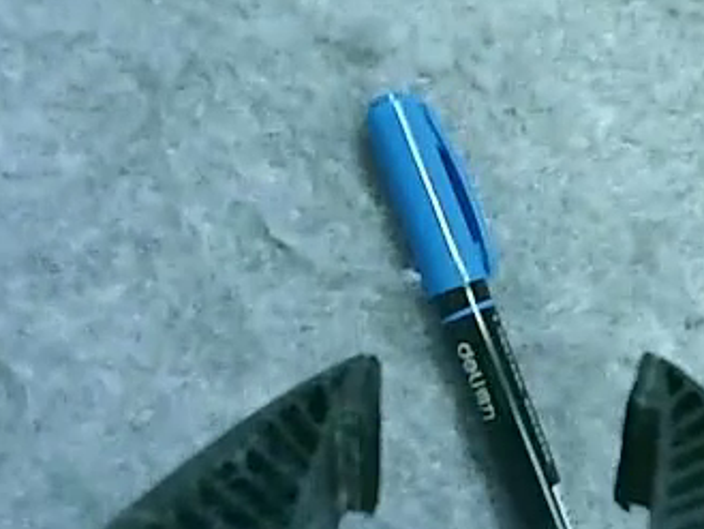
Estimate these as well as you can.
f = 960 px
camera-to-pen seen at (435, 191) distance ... 7 inches.
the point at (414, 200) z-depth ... 7 inches.
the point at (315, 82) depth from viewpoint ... 8 inches.
